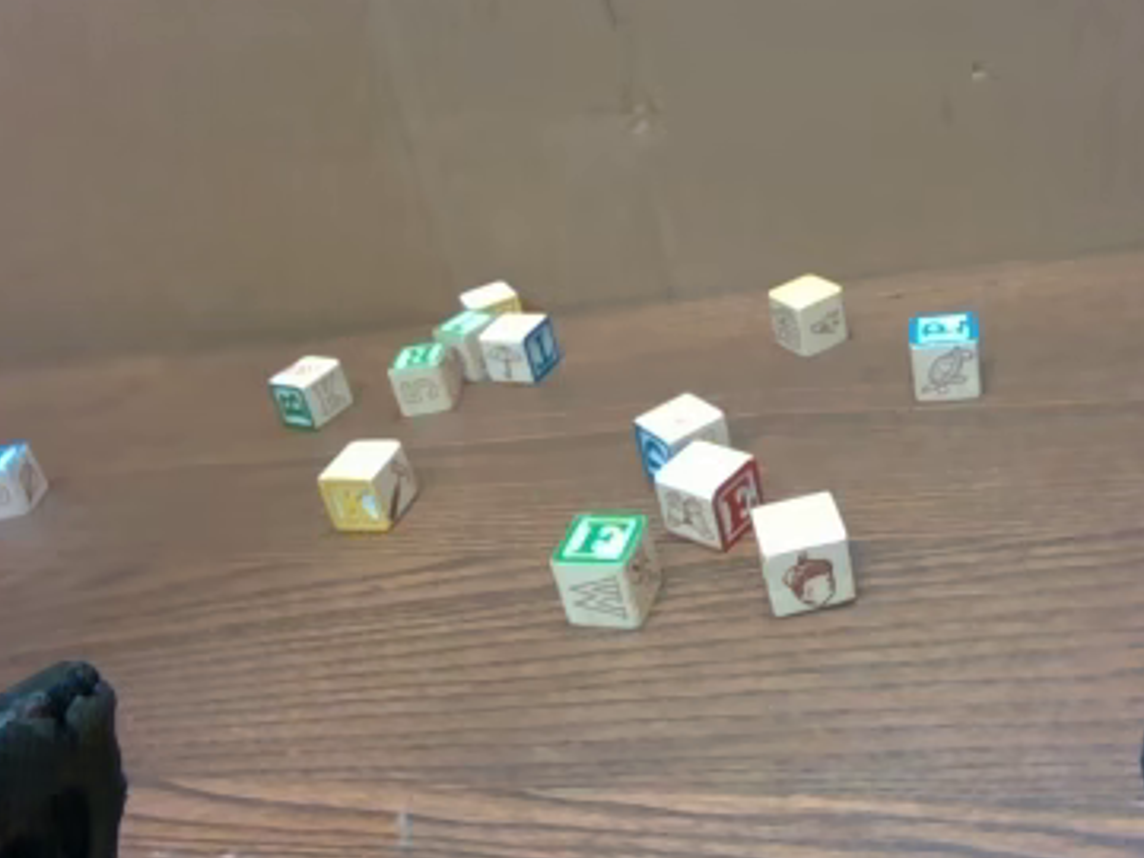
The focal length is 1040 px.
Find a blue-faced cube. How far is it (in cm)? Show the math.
Position in the image: (939, 332)
Edge pixels: (945, 313), (945, 398)
Span in the image = 398 - 313 = 85 px
Physical span ~ 4.0 cm
Distance from the camera = focal length * physical span / span in the image = 1040 * 4.0 / 85 = 48.9 cm
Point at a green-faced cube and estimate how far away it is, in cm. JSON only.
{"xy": [424, 367], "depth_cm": 57.0}
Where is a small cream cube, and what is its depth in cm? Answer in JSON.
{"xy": [805, 303], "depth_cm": 54.1}
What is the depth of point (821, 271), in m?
0.634
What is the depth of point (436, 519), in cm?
48.0
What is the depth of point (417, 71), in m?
0.628
